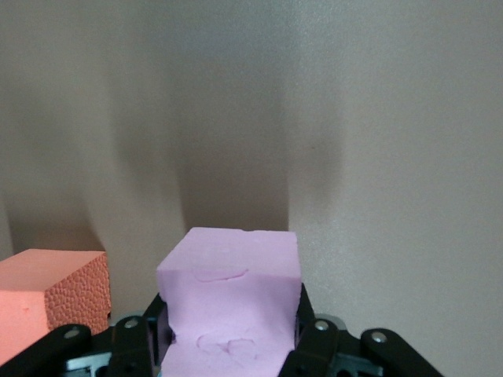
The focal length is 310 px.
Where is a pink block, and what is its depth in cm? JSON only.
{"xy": [229, 283], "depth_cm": 12.5}
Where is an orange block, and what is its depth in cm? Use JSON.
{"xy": [51, 288], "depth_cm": 17.1}
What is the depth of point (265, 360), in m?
0.13
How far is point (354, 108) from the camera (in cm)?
18.6
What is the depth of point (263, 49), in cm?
18.5
